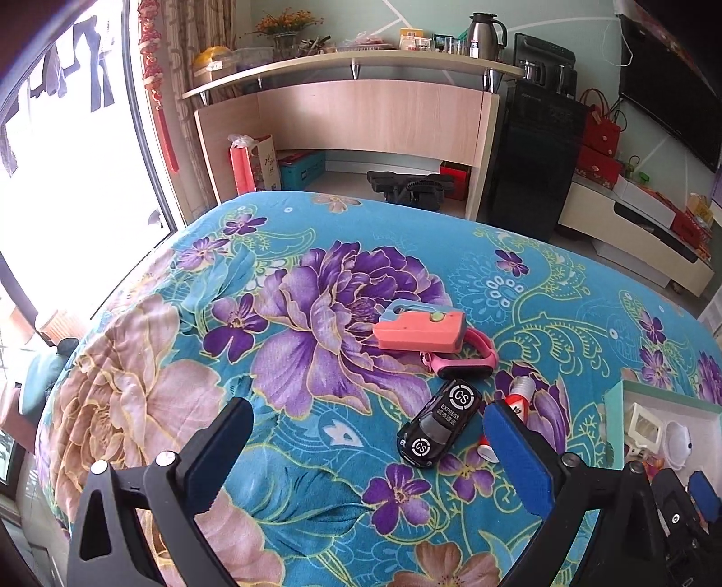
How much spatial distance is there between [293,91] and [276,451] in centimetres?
158.4

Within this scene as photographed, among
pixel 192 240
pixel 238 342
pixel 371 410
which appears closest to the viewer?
pixel 371 410

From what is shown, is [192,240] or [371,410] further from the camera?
[192,240]

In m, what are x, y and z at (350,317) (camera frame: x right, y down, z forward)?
(-0.015, -0.001, 0.251)

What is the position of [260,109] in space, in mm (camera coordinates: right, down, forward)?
(-602, -1183, 1154)

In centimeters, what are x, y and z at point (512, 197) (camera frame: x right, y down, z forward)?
(63.6, -52.8, 100.4)

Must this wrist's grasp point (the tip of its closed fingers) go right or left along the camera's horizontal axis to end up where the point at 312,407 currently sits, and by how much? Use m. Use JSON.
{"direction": "left", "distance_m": 0.039}

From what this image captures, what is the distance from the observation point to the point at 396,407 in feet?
0.646

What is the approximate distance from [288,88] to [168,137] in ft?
2.164

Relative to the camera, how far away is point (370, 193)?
131.5 cm

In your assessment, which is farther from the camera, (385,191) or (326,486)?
(385,191)

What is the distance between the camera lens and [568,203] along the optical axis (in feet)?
3.010

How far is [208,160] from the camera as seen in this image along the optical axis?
101.0 centimetres

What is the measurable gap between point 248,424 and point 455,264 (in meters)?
0.266

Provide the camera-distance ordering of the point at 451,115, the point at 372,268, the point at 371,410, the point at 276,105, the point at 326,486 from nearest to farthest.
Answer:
the point at 326,486 → the point at 371,410 → the point at 372,268 → the point at 451,115 → the point at 276,105

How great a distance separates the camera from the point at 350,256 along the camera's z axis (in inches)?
12.13

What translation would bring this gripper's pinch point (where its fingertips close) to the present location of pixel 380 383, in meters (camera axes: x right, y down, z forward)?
(0.011, 0.016, 0.080)

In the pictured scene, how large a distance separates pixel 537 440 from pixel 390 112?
1402 mm

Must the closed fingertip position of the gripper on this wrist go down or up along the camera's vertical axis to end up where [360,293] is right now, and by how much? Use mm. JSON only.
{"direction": "up", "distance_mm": 59}

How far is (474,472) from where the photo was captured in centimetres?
16.2

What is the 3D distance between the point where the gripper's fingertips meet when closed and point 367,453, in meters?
0.071

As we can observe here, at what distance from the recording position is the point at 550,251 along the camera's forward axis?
31.3 cm

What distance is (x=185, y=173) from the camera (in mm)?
1031

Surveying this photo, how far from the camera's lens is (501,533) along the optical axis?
0.128m

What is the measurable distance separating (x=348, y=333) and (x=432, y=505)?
154mm

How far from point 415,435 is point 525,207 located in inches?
47.83
